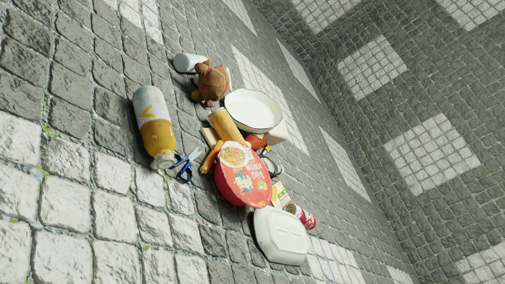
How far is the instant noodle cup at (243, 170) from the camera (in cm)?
94.3
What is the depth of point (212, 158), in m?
0.93
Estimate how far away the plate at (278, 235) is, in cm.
101.4
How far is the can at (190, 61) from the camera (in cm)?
113.6
